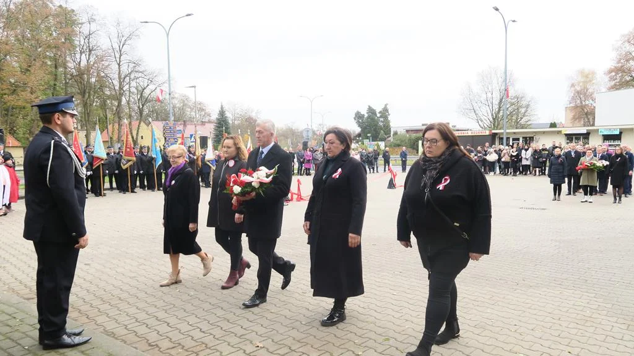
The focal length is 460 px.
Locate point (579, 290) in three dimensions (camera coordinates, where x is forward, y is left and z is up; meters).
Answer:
(5.79, -3.29, -1.40)

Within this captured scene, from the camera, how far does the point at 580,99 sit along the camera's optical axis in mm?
67250

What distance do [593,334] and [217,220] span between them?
445 cm

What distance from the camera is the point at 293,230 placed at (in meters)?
10.5

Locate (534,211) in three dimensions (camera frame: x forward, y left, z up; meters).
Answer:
(13.49, -6.34, -0.98)

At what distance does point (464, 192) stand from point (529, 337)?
5.50ft

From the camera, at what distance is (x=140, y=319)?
4840mm

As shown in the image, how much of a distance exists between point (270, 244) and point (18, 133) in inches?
1681

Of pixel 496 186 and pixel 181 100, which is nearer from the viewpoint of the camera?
pixel 496 186

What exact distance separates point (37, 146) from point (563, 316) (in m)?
5.27

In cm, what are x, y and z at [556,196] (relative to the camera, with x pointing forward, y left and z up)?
(1656, -858, -68)

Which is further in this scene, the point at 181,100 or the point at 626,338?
the point at 181,100

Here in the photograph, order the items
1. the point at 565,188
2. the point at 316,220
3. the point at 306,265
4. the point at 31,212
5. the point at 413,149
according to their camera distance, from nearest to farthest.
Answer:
1. the point at 31,212
2. the point at 316,220
3. the point at 306,265
4. the point at 565,188
5. the point at 413,149

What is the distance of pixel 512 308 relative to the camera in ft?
16.8

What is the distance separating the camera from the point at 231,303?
5312mm

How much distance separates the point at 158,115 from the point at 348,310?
6747 centimetres

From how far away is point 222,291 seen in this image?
19.1 feet

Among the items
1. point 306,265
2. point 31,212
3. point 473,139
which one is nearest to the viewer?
point 31,212

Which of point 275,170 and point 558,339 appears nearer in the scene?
point 558,339

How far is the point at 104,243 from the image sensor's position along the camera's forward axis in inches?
352

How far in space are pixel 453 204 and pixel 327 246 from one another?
1.39m

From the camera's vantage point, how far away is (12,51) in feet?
87.0

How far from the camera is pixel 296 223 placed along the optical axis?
11523mm
